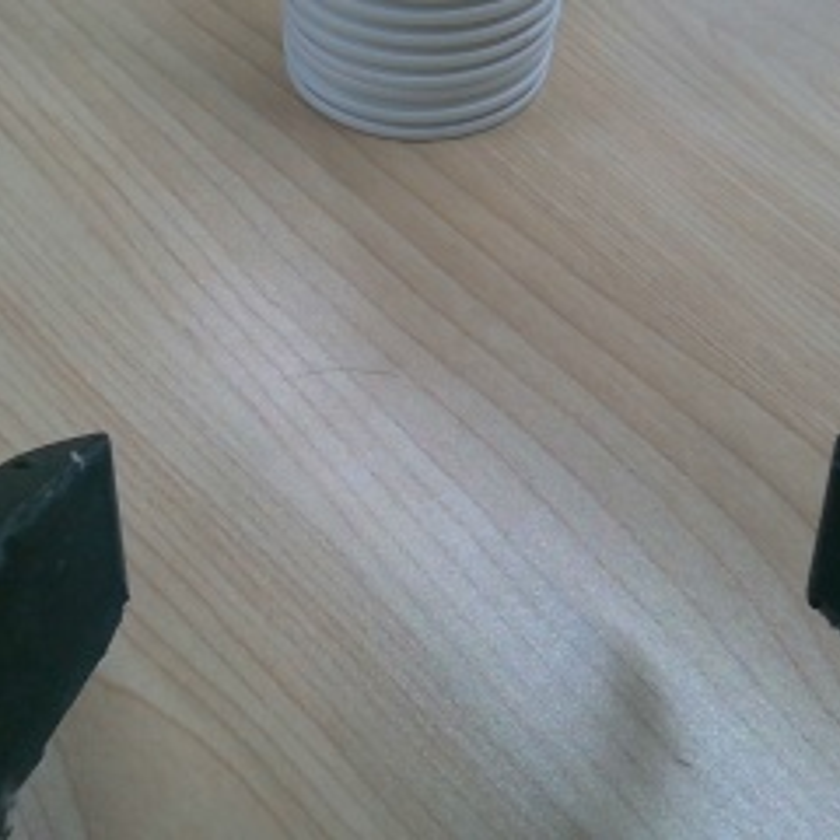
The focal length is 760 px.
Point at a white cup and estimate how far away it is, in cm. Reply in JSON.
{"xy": [418, 68], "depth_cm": 17.6}
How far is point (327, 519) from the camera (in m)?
0.143
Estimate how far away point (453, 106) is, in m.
0.187
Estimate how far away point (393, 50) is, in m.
0.174
